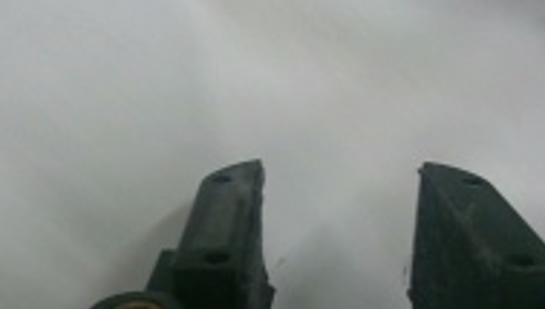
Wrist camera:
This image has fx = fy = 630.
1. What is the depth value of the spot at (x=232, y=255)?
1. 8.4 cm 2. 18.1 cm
1. 8.4 cm
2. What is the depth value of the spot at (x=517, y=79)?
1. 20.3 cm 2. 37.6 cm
1. 20.3 cm
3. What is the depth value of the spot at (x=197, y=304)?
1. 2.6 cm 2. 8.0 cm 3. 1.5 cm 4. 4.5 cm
2. 8.0 cm
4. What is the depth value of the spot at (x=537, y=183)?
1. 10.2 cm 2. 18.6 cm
2. 18.6 cm
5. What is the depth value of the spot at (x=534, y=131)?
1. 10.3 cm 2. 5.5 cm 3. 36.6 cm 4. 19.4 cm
4. 19.4 cm
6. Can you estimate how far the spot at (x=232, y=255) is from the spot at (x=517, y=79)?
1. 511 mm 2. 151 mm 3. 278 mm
2. 151 mm
